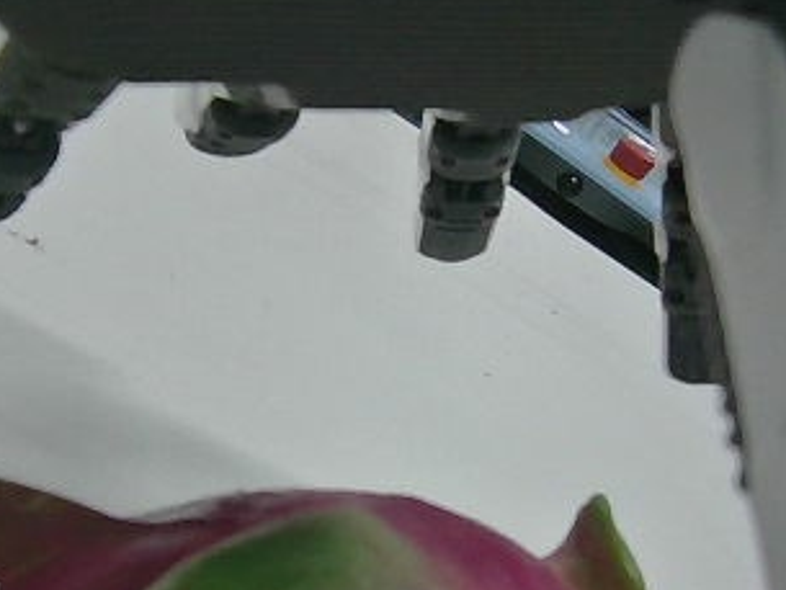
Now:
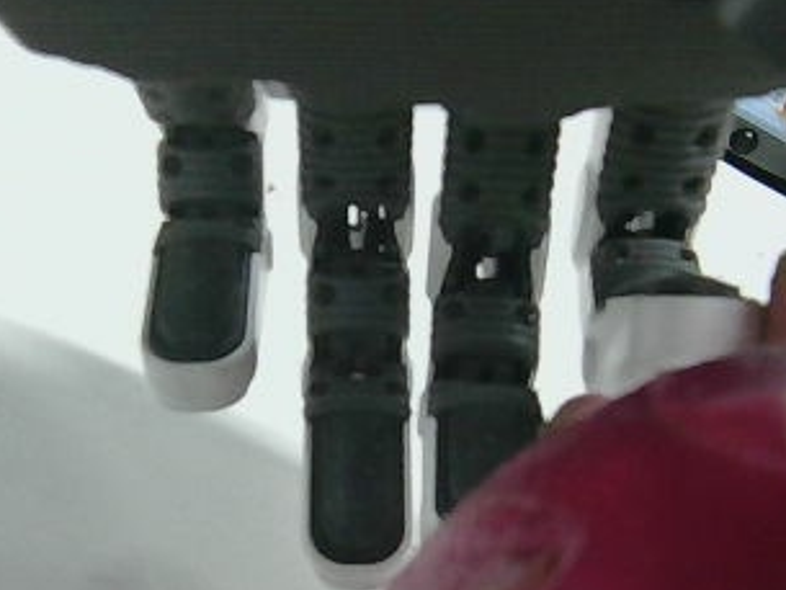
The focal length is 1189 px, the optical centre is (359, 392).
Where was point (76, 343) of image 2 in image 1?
out of view
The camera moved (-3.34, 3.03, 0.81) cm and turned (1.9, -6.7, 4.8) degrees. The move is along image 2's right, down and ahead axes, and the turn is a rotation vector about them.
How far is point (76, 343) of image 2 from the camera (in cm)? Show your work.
In image 1: out of view, so can't triangulate
Depth by eye ≈ 24.9 cm
